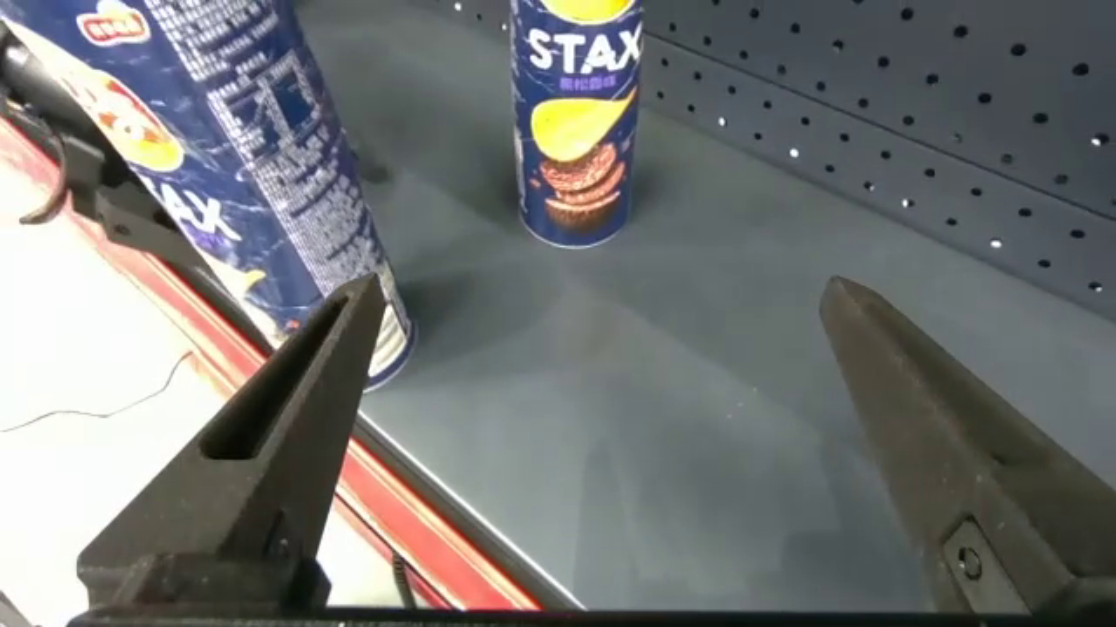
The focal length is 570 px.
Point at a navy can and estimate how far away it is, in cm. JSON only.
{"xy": [576, 35], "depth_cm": 21.6}
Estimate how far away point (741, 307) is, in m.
0.297
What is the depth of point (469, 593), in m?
0.231
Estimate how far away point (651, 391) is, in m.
0.268
